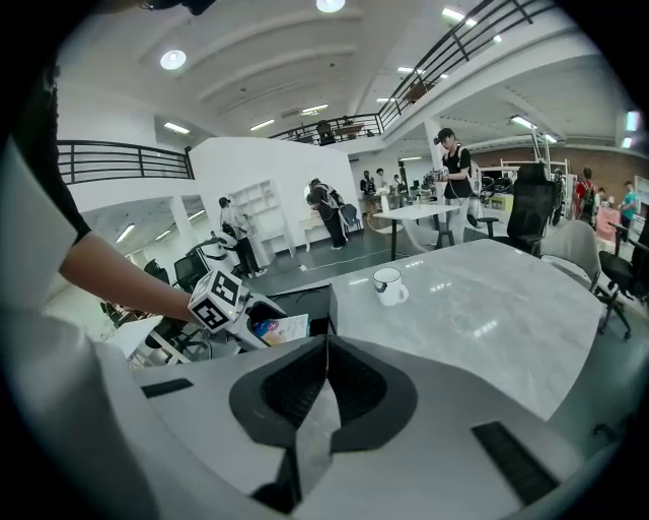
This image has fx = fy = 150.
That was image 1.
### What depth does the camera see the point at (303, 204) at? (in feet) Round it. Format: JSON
{"answer_ft": 12}

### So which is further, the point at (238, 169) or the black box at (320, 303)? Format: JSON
{"answer": "point at (238, 169)"}

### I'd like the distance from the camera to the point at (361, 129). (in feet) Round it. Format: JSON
{"answer_ft": 15}

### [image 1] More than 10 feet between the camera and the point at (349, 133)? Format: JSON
{"answer": true}

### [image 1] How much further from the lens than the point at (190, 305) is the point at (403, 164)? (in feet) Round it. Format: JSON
{"answer_ft": 15}

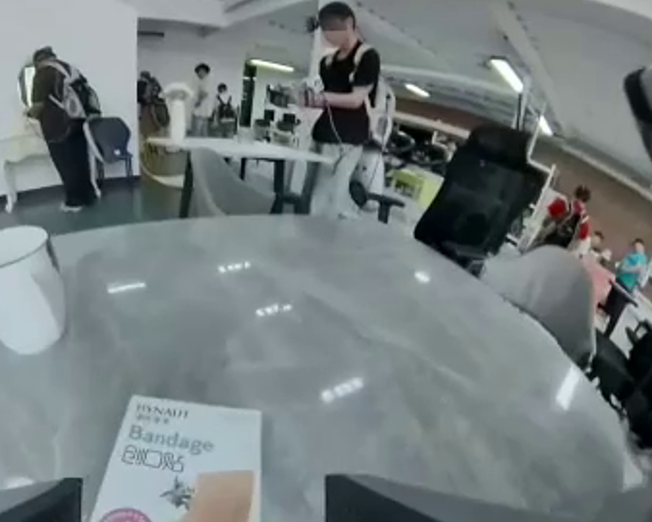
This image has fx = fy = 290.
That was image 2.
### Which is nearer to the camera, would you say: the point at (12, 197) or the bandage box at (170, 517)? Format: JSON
{"answer": "bandage box at (170, 517)"}

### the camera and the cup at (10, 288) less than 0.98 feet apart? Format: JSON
{"answer": true}

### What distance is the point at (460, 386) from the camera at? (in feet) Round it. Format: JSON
{"answer_ft": 1}

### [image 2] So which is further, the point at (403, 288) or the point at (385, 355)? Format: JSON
{"answer": "point at (403, 288)"}

